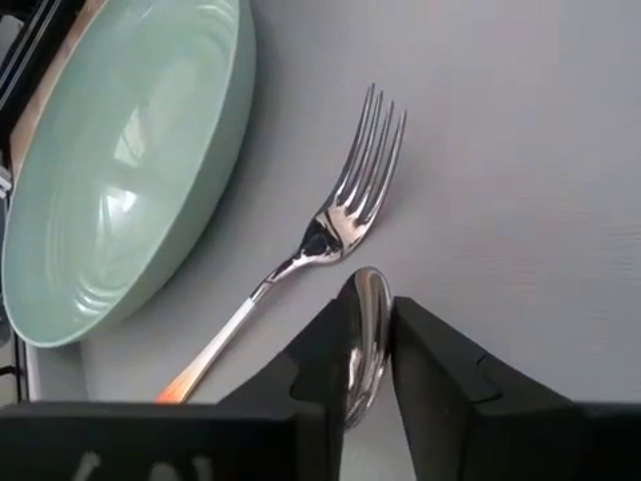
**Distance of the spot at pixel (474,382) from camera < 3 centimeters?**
no

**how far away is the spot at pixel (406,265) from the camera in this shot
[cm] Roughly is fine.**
Maybe 15 centimeters.

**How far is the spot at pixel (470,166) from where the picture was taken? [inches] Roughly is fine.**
It's about 6 inches away.

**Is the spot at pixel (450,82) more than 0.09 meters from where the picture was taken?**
yes

